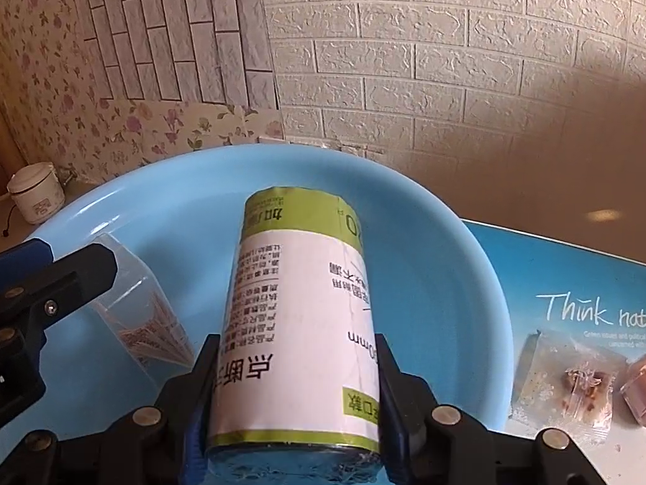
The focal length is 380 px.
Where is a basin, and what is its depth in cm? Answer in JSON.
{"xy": [449, 290], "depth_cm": 14.9}
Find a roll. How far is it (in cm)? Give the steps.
Location: (294, 302)
Edges: (222, 336), (374, 336)
Size in the image = 374 - 222 = 152 px
Real size ≈ 4.0 cm
Depth = focal length * real size / size in the image = 380 * 4.0 / 152 = 10.0 cm
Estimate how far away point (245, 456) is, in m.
0.074
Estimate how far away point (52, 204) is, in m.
1.418
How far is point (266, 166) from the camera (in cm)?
23.5
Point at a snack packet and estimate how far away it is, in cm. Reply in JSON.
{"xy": [567, 386], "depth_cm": 17.6}
